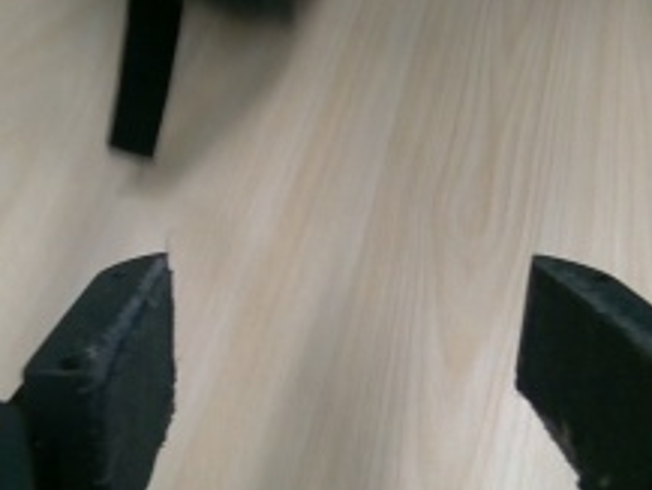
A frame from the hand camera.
From where the picture was taken, the spot at pixel <431, 293> is about 8.2 inches away.
The camera depth at the spot at pixel <404, 311> is 8.1 inches.
Relative to the camera, the spot at pixel <190, 245> sits at a depth of 8.3 inches.
From the look of it, the spot at pixel <476, 410> is 7.4 inches from the camera.
Seen from the camera, the spot at pixel <316, 410> lies at a depth of 7.2 inches.
Relative to the camera, the spot at pixel <214, 229> sits at a depth of 8.5 inches.
In this image, the depth of the spot at pixel <226, 260> is roughly 8.2 inches.
